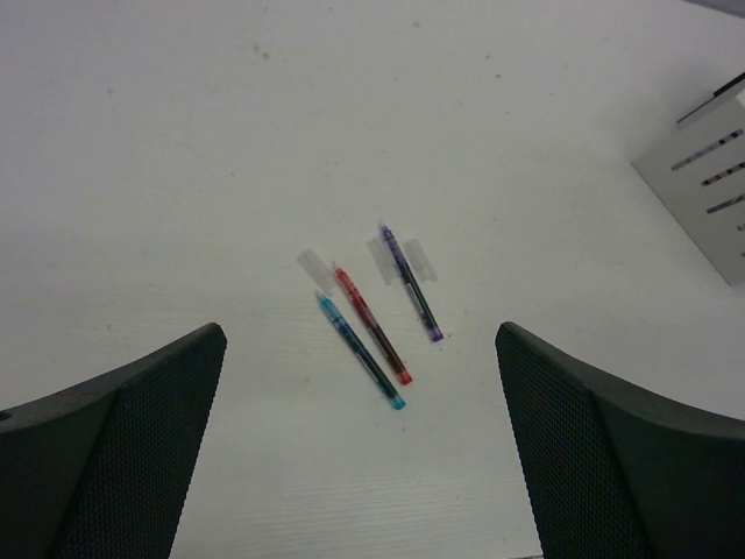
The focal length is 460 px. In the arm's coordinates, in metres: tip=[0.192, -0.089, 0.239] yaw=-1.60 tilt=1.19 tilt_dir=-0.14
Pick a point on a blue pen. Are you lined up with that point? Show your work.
Blue pen: at (361, 352)
Going straight down, the gripper lands at: (290, 405)
Offset right in the image ≈ 0.056 m
Offset up in the image ≈ 0.044 m
Image right, in the arm's axes = (cos(yaw), sin(yaw)) = (cos(-1.60), sin(-1.60)) = (-0.029, -1.000)
Image up, in the arm's axes = (-sin(yaw), cos(yaw)) = (1.000, -0.029)
Move = offset right × image right + offset up × image up = 0.056 × (-0.029, -1.000) + 0.044 × (1.000, -0.029) = (0.042, -0.057) m
New position = tip + move = (0.192, -0.089) + (0.042, -0.057) = (0.234, -0.146) m
Distance to move = √(0.042² + (-0.057)²) = 0.071 m
Lined up (within 0.02 m)? 0.071 ≥ 0.02, so no
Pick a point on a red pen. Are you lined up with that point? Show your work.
Red pen: at (373, 327)
Going straight down, the gripper lands at: (290, 405)
Offset right in the image ≈ 0.065 m
Offset up in the image ≈ 0.065 m
Image right, in the arm's axes = (cos(yaw), sin(yaw)) = (cos(-1.60), sin(-1.60)) = (-0.029, -1.000)
Image up, in the arm's axes = (-sin(yaw), cos(yaw)) = (1.000, -0.029)
Move = offset right × image right + offset up × image up = 0.065 × (-0.029, -1.000) + 0.065 × (1.000, -0.029) = (0.063, -0.067) m
New position = tip + move = (0.192, -0.089) + (0.063, -0.067) = (0.255, -0.156) m
Distance to move = √(0.063² + (-0.067)²) = 0.092 m
Lined up (within 0.02 m)? 0.092 ≥ 0.02, so no
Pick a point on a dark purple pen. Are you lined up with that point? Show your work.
Dark purple pen: at (412, 285)
Going straight down, the gripper lands at: (290, 405)
Offset right in the image ≈ 0.102 m
Offset up in the image ≈ 0.106 m
Image right, in the arm's axes = (cos(yaw), sin(yaw)) = (cos(-1.60), sin(-1.60)) = (-0.029, -1.000)
Image up, in the arm's axes = (-sin(yaw), cos(yaw)) = (1.000, -0.029)
Move = offset right × image right + offset up × image up = 0.102 × (-0.029, -1.000) + 0.106 × (1.000, -0.029) = (0.103, -0.105) m
New position = tip + move = (0.192, -0.089) + (0.103, -0.105) = (0.295, -0.194) m
Distance to move = √(0.103² + (-0.105)²) = 0.147 m
Lined up (within 0.02 m)? 0.147 ≥ 0.02, so no
